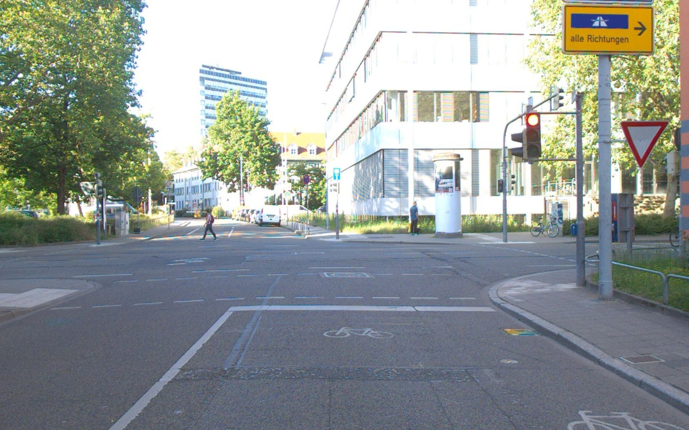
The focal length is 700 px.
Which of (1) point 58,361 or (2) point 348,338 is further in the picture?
(2) point 348,338

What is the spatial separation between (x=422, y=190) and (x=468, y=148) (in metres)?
4.15

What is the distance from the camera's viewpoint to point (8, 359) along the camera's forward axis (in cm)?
820

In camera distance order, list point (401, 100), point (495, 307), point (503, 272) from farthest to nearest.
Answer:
point (401, 100) > point (503, 272) > point (495, 307)

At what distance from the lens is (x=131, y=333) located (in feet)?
31.1

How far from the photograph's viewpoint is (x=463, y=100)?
174 ft

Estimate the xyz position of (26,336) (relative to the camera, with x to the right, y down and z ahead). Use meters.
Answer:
(-4.32, 1.57, 9.70)

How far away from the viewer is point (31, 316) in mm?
11493

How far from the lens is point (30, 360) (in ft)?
26.0

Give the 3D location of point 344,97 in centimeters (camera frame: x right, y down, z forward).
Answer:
(1, -1147, 7194)

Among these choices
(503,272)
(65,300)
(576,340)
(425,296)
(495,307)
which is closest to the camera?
(576,340)

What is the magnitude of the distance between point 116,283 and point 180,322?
22.6ft

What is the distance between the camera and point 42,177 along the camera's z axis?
47.8 m

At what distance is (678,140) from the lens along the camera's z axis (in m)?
18.6

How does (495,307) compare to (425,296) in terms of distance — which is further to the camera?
(425,296)

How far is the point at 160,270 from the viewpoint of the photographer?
19025 millimetres

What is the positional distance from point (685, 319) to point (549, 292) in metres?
3.63

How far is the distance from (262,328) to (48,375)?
9.48 ft

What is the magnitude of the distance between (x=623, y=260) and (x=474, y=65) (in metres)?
36.6

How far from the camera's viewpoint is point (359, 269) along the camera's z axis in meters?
17.8

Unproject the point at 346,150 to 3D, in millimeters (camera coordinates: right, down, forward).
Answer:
(262, -6296, 71804)

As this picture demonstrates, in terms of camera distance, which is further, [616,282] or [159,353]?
[616,282]

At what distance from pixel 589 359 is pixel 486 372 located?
1373mm
